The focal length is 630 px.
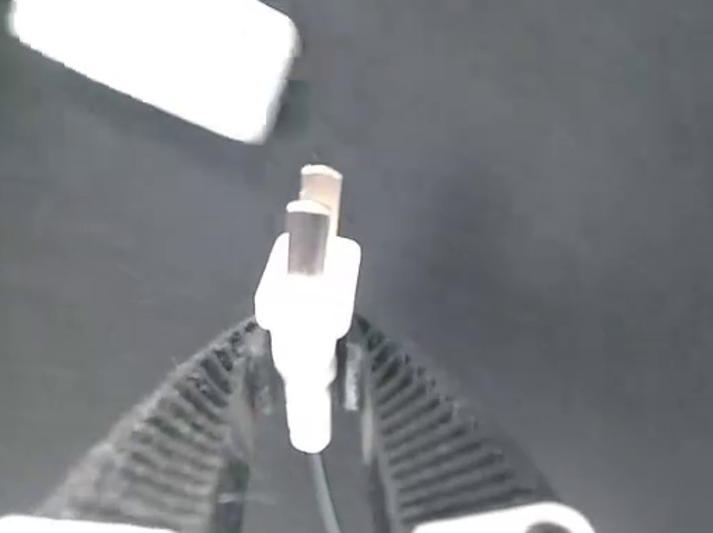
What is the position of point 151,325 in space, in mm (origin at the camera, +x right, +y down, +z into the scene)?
(-53, 15, 165)

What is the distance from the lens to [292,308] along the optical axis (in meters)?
0.115

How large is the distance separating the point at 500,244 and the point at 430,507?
98 millimetres

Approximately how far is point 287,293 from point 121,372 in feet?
0.245

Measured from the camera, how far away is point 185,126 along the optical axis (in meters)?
0.157

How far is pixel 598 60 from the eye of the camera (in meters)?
0.162

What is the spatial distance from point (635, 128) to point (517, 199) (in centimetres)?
3.5

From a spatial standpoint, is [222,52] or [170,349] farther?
[170,349]

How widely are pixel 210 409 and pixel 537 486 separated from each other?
4.8 cm

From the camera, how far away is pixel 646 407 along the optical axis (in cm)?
18.0

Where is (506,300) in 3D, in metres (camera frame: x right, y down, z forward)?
(0.040, 0.009, 0.171)

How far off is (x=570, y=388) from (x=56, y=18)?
15.6 cm

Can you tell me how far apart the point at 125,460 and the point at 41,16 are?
0.330 feet

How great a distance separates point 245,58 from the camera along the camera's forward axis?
0.136 meters

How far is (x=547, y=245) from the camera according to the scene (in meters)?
0.169

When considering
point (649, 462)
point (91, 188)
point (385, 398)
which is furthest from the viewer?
point (649, 462)

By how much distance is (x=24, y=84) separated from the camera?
0.152 m

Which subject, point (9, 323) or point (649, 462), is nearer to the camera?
point (9, 323)

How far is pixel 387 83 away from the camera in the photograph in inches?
6.25

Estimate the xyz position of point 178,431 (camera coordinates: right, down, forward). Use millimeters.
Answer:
(-26, 24, 93)

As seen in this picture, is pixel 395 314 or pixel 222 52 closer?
pixel 222 52

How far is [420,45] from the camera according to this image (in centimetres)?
15.8

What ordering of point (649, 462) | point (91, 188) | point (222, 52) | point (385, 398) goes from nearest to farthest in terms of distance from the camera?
point (385, 398) < point (222, 52) < point (91, 188) < point (649, 462)
